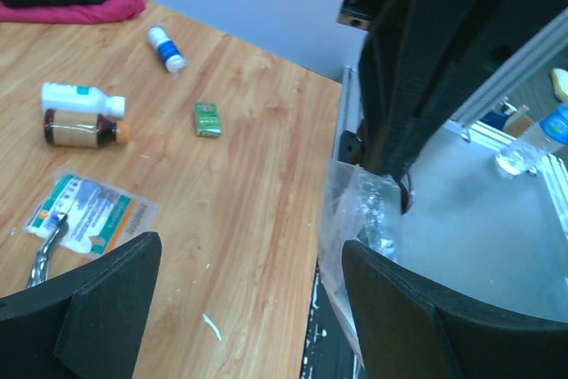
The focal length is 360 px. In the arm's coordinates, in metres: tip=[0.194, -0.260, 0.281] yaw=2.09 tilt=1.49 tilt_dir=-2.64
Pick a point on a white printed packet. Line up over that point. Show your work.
White printed packet: pixel (110, 214)
Where the gripper would land: (179, 360)
Offset right in the image: about -0.104 m
Offset up in the image: about 0.152 m
Image right, in the arm's axes = (cos(yaw), sin(yaw)) = (cos(2.09), sin(2.09)) = (-0.496, 0.868)
Image up, in the arm's axes = (-sin(yaw), cos(yaw)) = (-0.868, -0.496)
Move = offset right * image right + offset up * image up = -0.104 * (-0.496, 0.868) + 0.152 * (-0.868, -0.496) = (-0.080, -0.166) m
Goal = tip + move = (0.194, -0.260) + (-0.080, -0.166) = (0.114, -0.426) m
Distance to move = sqrt((-0.080)^2 + (-0.166)^2) = 0.184 m
Already lined up (within 0.02 m)? 0.184 >= 0.02, so no
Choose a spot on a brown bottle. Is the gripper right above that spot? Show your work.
Brown bottle: pixel (79, 130)
Where the gripper would land: (179, 360)
Offset right in the image: about -0.162 m
Offset up in the image: about 0.241 m
Image right, in the arm's axes = (cos(yaw), sin(yaw)) = (cos(2.09), sin(2.09)) = (-0.496, 0.868)
Image up, in the arm's axes = (-sin(yaw), cos(yaw)) = (-0.868, -0.496)
Move = offset right * image right + offset up * image up = -0.162 * (-0.496, 0.868) + 0.241 * (-0.868, -0.496) = (-0.129, -0.260) m
Goal = tip + move = (0.194, -0.260) + (-0.129, -0.260) = (0.065, -0.520) m
Distance to move = sqrt((-0.129)^2 + (-0.260)^2) = 0.290 m
Lined up (within 0.02 m)? 0.290 >= 0.02, so no
